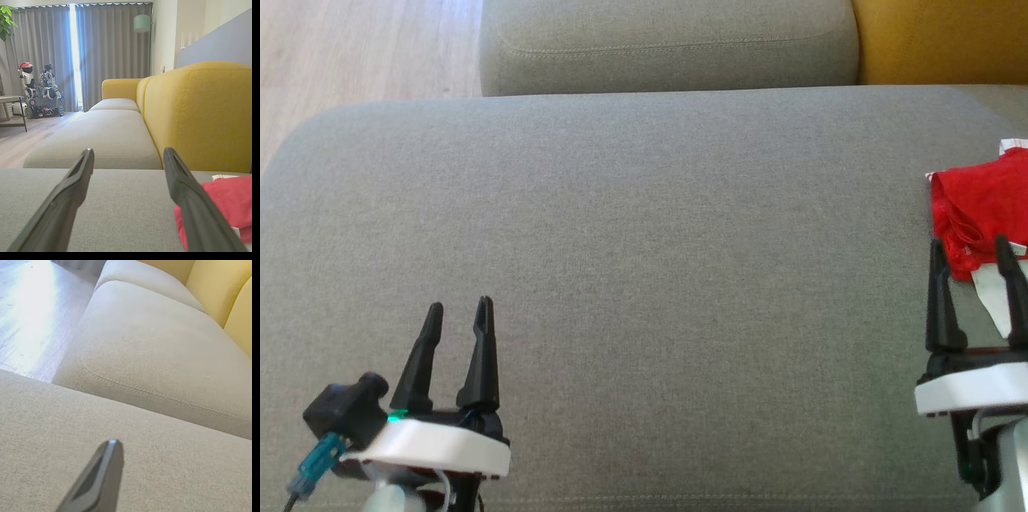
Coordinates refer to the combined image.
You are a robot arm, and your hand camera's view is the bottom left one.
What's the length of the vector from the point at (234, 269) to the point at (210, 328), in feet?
Roughly 2.1 feet
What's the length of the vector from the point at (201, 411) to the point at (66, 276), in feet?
Roughly 8.9 feet
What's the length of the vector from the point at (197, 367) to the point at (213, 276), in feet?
Roughly 4.9 feet
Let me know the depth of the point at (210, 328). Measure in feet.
Roughly 4.3 feet
